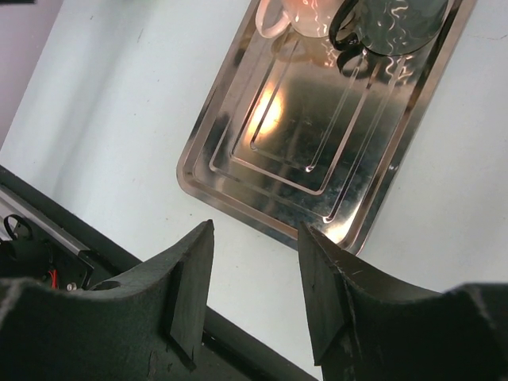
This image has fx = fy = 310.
* **the mug at pixel (392, 27) offset left or right of the fingertips:** 13cm right
* **left/right shift for the tray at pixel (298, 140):** 5cm right
* **the handle at pixel (278, 29) side relative to gripper (left/right):** Right
* **approach-axis distance from the gripper tips to the handle at pixel (278, 29):** 32cm
